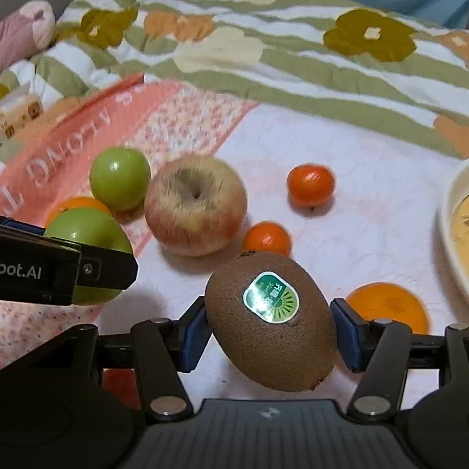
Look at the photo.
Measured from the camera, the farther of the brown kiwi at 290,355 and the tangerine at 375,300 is the tangerine.
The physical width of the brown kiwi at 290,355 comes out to 4 centimetres.
